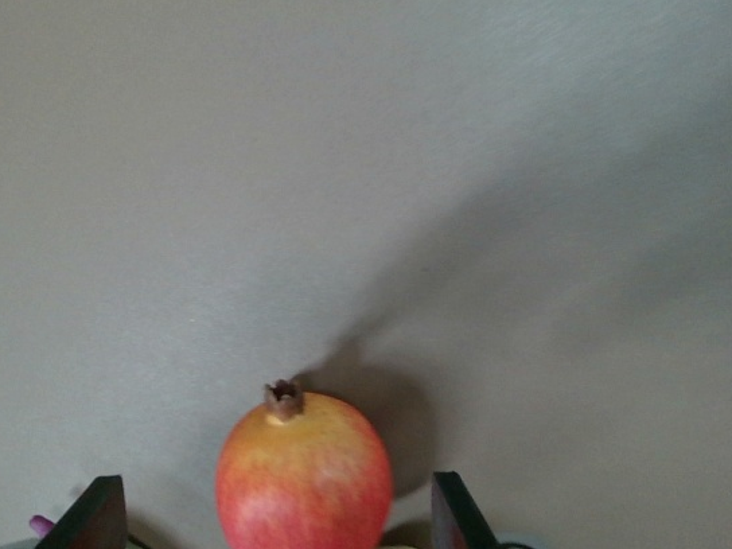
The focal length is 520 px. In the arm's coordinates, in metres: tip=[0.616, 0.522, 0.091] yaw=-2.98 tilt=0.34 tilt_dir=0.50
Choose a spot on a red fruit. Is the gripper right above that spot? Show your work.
Red fruit: pixel (306, 489)
Going straight down, the gripper lands at: (311, 438)
Error right in the picture ~ 0.002 m
Error up in the picture ~ -0.012 m
Picture right, in the arm's axes = (cos(yaw), sin(yaw)) = (cos(-2.98), sin(-2.98)) = (-0.987, -0.161)
Picture up, in the arm's axes = (-sin(yaw), cos(yaw)) = (0.161, -0.987)
Move = error right * picture right + error up * picture up = 0.002 * (-0.987, -0.161) + (-0.012) * (0.161, -0.987) = (-0.004, 0.012) m
Target = tip + move = (0.616, 0.522) + (-0.004, 0.012) = (0.612, 0.534) m
Distance to move = sqrt((-0.004)**2 + 0.012**2) = 0.013 m
Lined up (within 0.02 m)? 0.013 < 0.02, so yes
